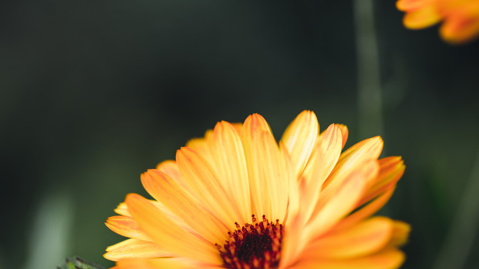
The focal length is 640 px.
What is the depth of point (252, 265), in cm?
11.5
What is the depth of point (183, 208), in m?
0.111
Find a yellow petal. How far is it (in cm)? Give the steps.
Location: (257, 165)
Edges: (253, 115), (261, 217)
Span in the image = √((261 − 253)² + (217 − 115)²) = 102 px
True span ≈ 1.8 cm
Distance from the camera = focal length × true span ÷ span in the image = 640 × 1.8 ÷ 102 = 11.3 cm
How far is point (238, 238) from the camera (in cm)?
12.2
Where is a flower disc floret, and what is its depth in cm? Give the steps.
Location: (252, 247)
Edges: (227, 268), (282, 225)
Span in the image = √((282 − 227)² + (268 − 225)²) = 70 px
True span ≈ 1.3 cm
Distance from the camera = focal length × true span ÷ span in the image = 640 × 1.3 ÷ 70 = 11.9 cm
